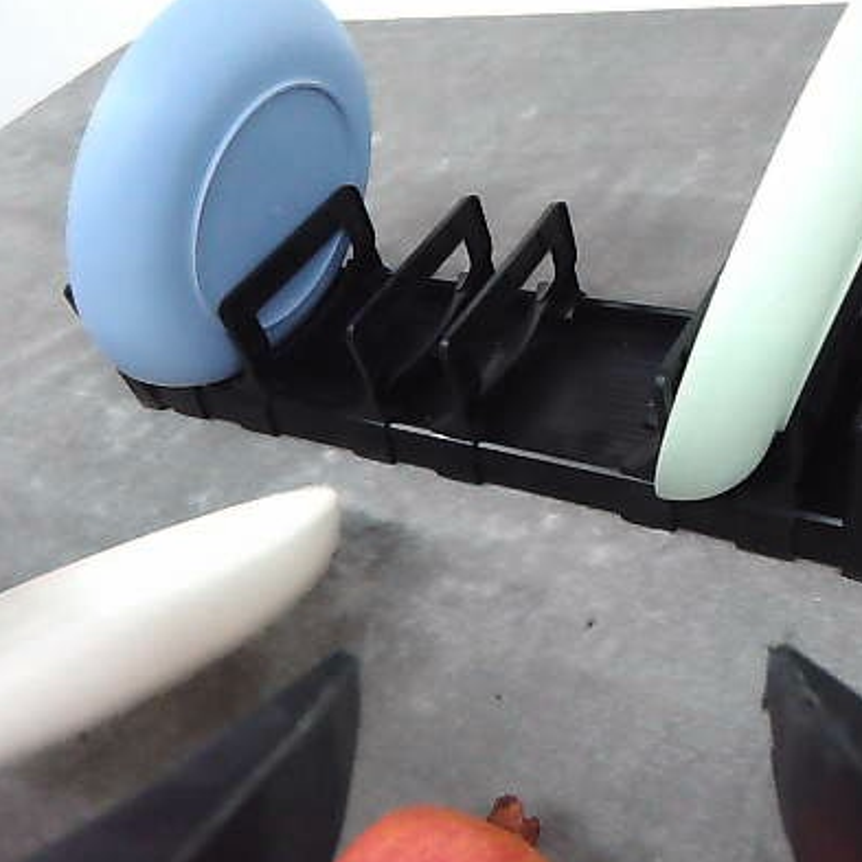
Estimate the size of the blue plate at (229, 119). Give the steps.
Physical span ≈ 17.5 cm
Opposite edges: (94, 338), (323, 5)
Apparent span = √((323 − 94)² + (338 − 5)²) = 404 px
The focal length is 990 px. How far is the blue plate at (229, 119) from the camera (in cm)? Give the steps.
Depth = focal length × physical span ÷ apparent span = 990 × 17.5 ÷ 404 = 42.9 cm
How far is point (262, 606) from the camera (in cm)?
34.1
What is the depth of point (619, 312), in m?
0.479
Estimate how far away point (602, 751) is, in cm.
33.2
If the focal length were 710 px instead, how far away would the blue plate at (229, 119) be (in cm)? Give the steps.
Depth = focal length × physical span ÷ apparent span = 710 × 17.5 ÷ 404 = 30.8 cm
